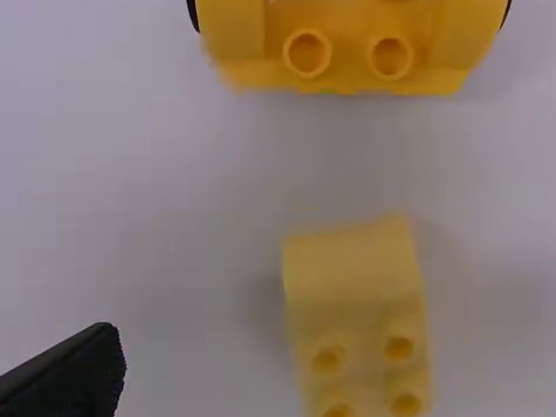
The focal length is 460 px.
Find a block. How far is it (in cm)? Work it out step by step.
Pixel: (351, 278)
Edges: (289, 337), (424, 315)
Size in the image = √((424 − 289)² + (337 − 315)²) = 137 px
True size ≈ 3.1 cm
Depth = focal length × true size / size in the image = 460 × 3.1 / 137 = 10.4 cm
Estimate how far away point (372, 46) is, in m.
0.09
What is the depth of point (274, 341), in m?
0.13
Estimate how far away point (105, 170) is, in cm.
11.3
